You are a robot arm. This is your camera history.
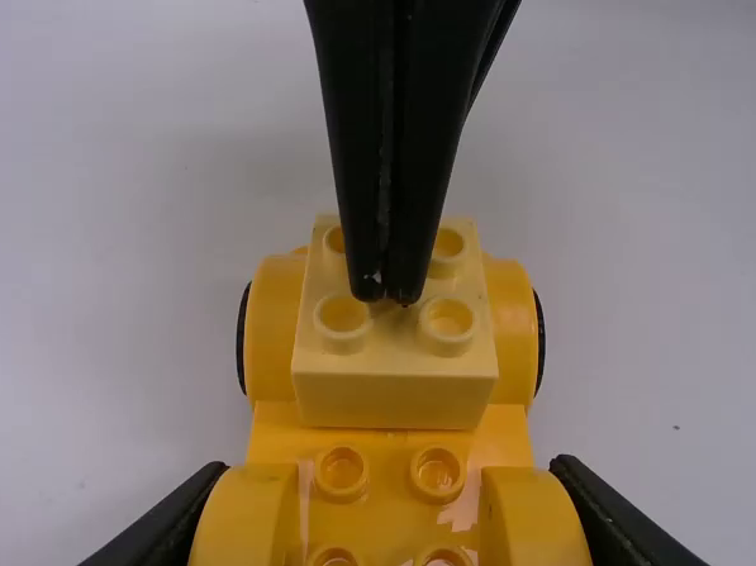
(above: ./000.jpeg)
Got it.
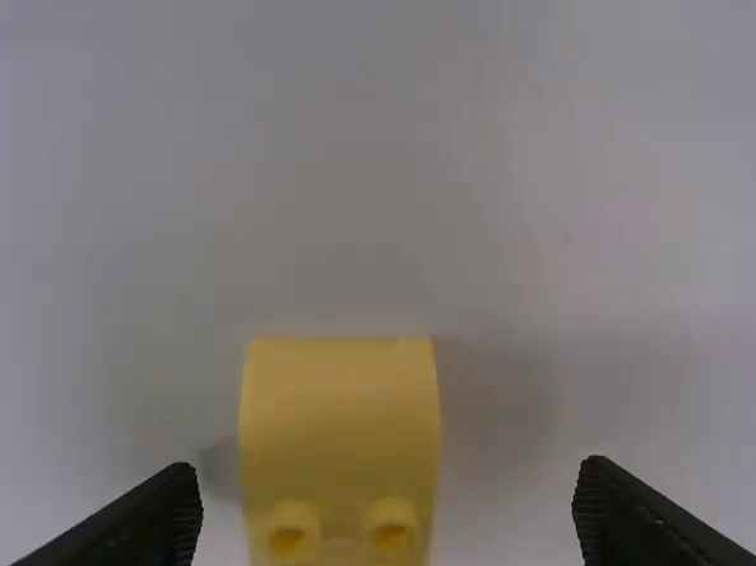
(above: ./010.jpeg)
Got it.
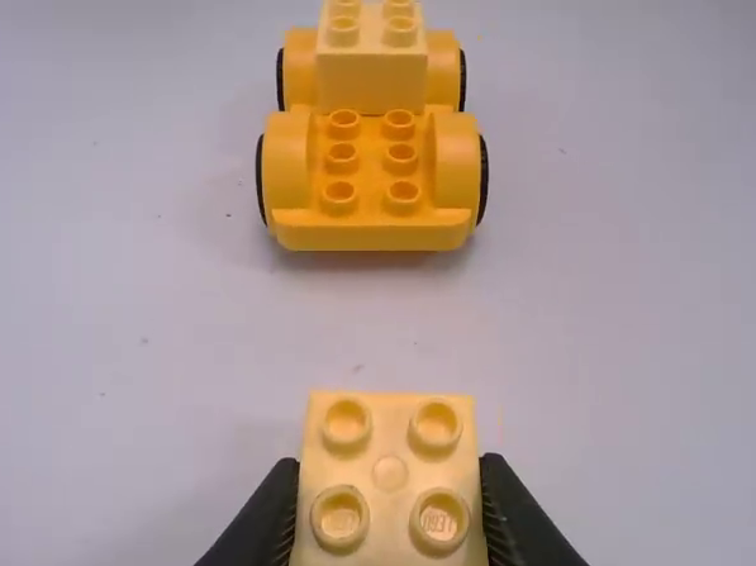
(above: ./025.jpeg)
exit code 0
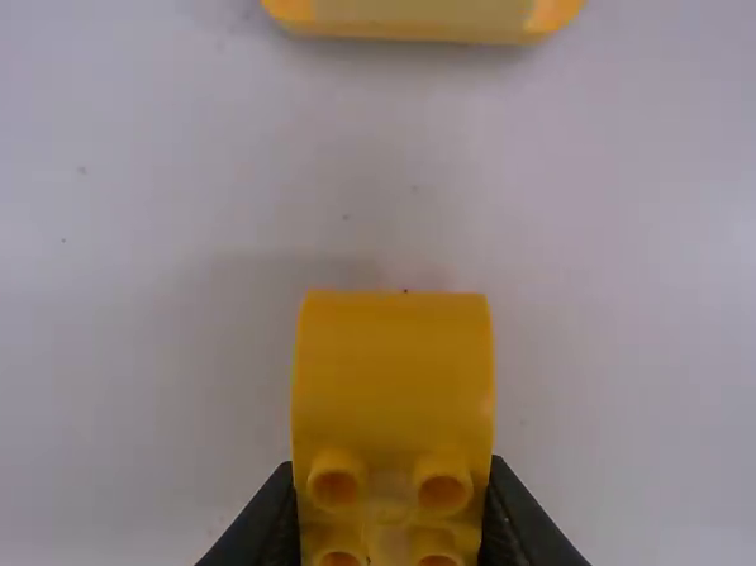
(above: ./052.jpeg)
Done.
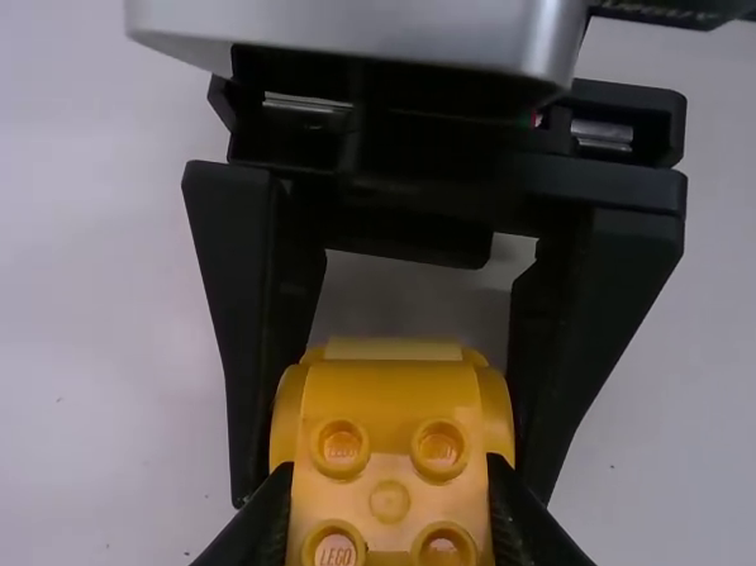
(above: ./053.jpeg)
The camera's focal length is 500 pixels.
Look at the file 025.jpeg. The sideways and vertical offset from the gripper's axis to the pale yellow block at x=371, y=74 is 0.00 m to the left and 0.07 m up.
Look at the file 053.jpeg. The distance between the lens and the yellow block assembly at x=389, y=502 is 0.08 m.
